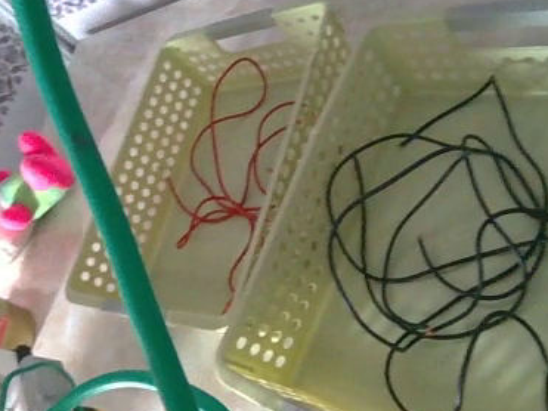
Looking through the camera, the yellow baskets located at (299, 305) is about 438 millimeters away.
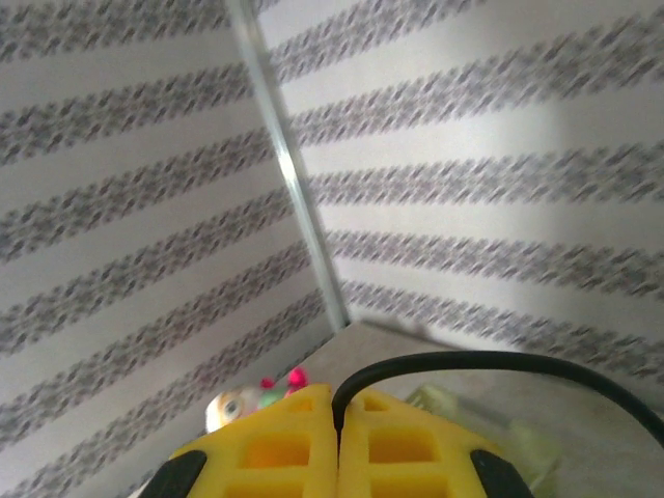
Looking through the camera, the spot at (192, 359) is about 823 millimeters away.
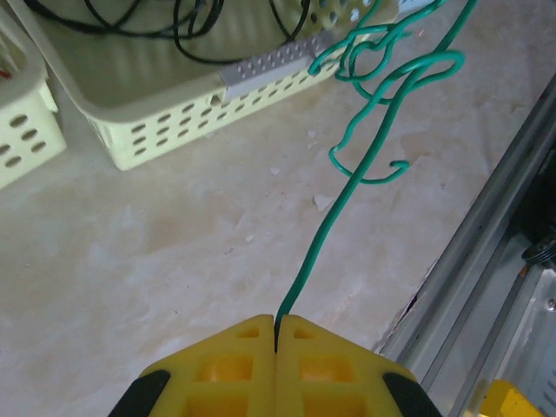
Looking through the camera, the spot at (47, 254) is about 197 millimeters away.
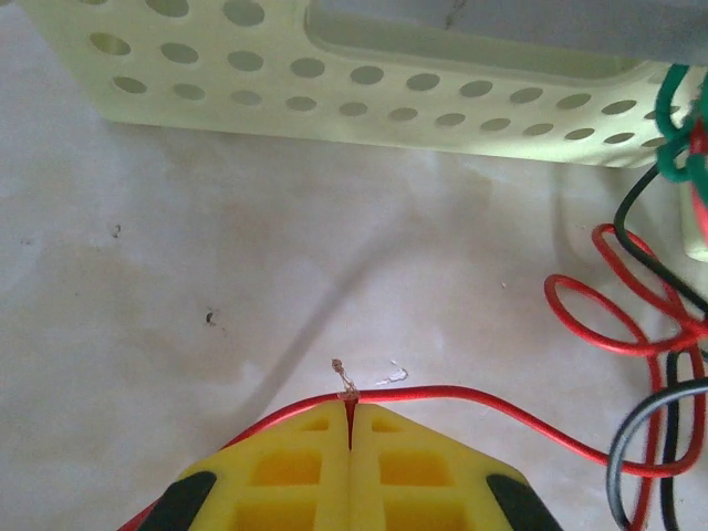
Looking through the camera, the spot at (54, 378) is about 111 millimeters away.
